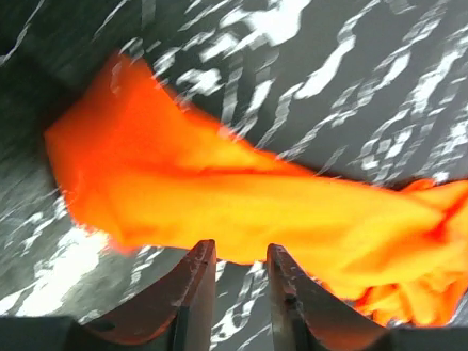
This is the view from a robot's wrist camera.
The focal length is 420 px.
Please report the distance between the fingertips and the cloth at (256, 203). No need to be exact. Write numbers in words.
Nine centimetres.
